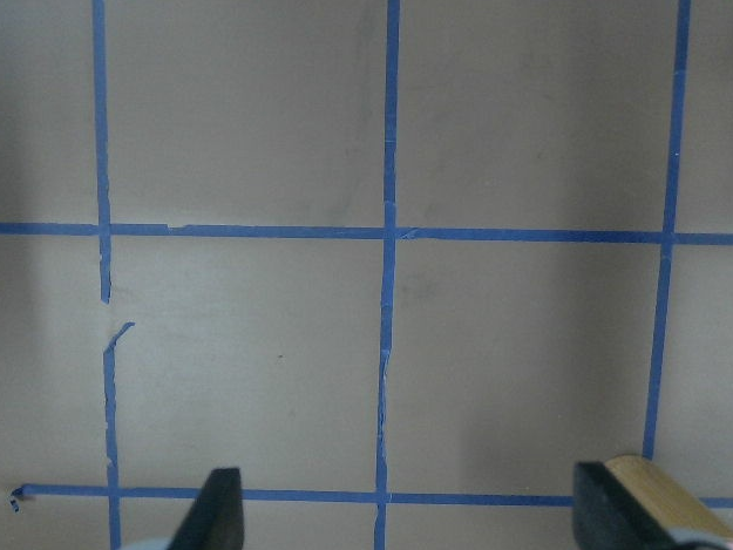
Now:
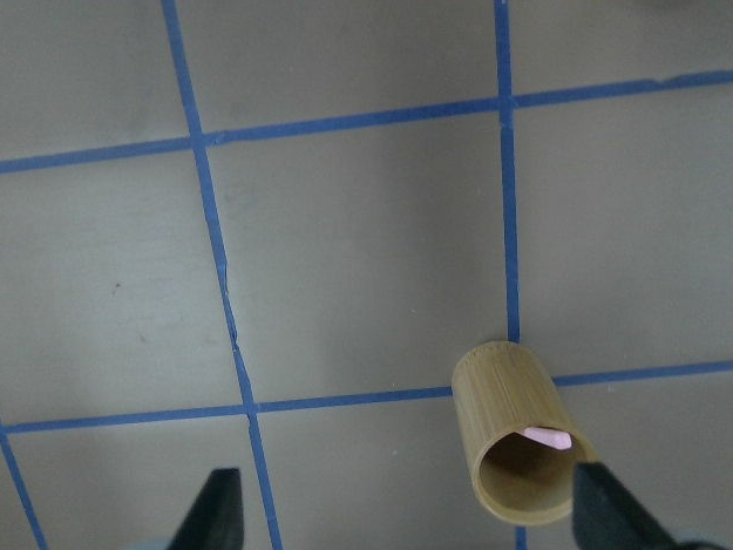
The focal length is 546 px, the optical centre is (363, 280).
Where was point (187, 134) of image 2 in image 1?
[381, 225]
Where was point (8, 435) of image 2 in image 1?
[121, 498]
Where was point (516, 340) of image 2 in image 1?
[650, 457]
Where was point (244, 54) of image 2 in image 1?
[448, 166]
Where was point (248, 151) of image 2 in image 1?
[433, 249]
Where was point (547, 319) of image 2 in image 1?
[681, 439]
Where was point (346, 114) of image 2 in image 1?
[528, 229]
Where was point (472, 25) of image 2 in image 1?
[648, 171]
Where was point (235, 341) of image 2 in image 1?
[381, 427]
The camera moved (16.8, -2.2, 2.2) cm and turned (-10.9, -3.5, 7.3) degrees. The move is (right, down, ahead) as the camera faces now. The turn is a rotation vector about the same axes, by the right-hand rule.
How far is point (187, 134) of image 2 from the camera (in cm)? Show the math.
Same point in image 1: (381, 225)
Lens distortion: small
With the camera's turn undone = (381, 225) rotated by (10.9, 3.5, -7.3) degrees = (402, 112)
Parallax in x = 402 - 187 = 215 px
Pixels from centre = 402 - 363 = 39 px
Depth = (focal length × move right - pixels from centre × move ahead) / parallax = (546 × 16.8 - 39 × 2.2) / 215 = (9172.8 - 85.8) / 215 = 9087 / 215 = 42.3 cm
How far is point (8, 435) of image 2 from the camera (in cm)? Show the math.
Same point in image 1: (121, 498)
Lens distortion: small
With the camera's turn undone = (121, 498) rotated by (10.9, 3.5, -7.3) degrees = (193, 406)
Parallax in x = 193 - 8 = 185 px
Pixels from centre = 193 - 363 = -170 px
Depth = (focal length × move right - pixels from centre × move ahead) / parallax = (546 × 16.8 - (-170) × 2.2) / 185 = (9172.8 - (-374)) / 185 = 9546.8 / 185 = 51.6 cm
